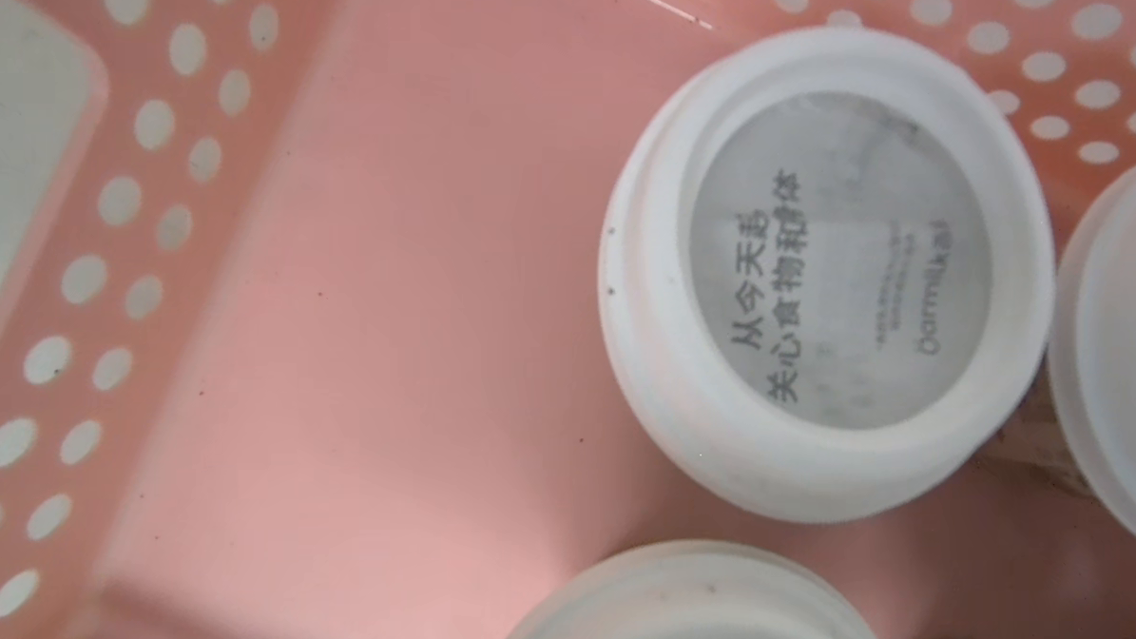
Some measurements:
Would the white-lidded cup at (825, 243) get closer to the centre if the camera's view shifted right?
Yes

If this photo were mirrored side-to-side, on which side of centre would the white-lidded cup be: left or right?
Left

